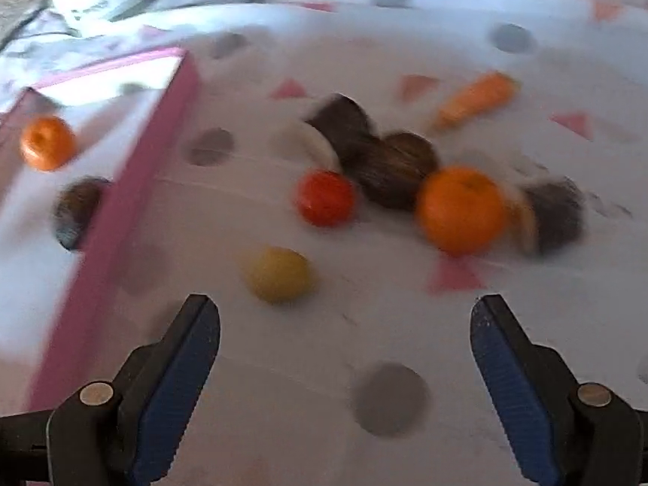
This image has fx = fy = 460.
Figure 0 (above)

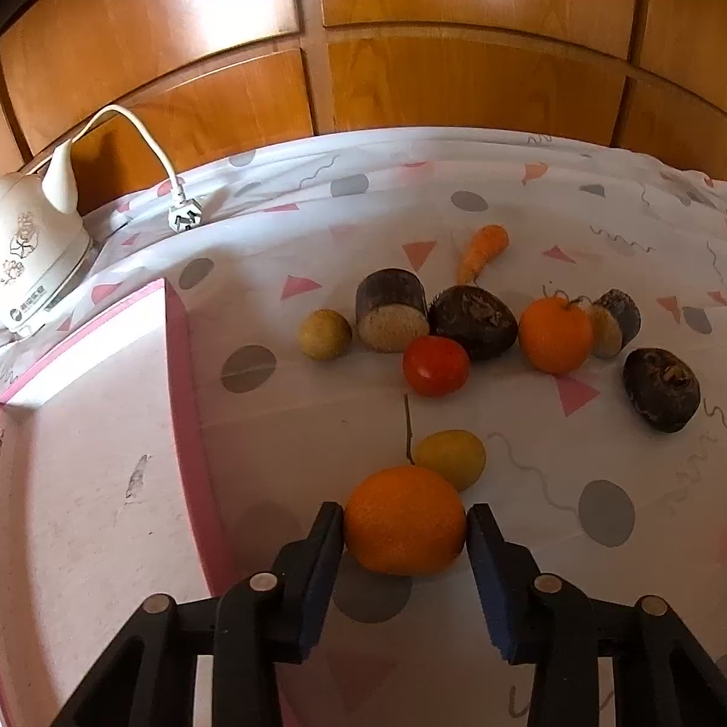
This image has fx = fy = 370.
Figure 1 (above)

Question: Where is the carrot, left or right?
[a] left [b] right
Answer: b

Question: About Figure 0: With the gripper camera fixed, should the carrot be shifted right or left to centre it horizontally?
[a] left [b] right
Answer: a

